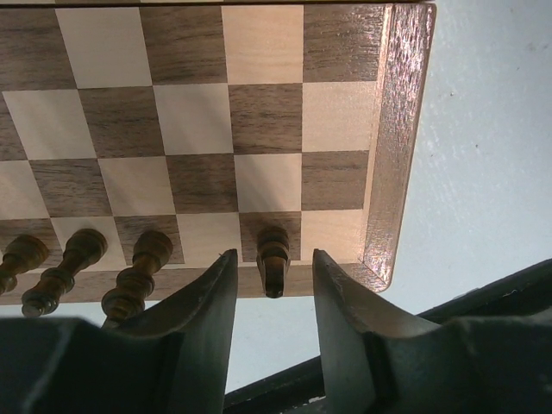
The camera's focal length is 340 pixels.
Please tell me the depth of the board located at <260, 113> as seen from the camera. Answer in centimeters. 14.2
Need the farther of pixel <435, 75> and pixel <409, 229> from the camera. pixel <409, 229>
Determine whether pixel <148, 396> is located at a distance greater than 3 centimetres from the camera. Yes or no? yes
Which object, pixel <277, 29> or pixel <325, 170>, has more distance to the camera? pixel <325, 170>
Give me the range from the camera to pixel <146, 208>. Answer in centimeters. 16.0
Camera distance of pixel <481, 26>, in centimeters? 15.2
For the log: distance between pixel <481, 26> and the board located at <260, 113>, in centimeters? 11.0
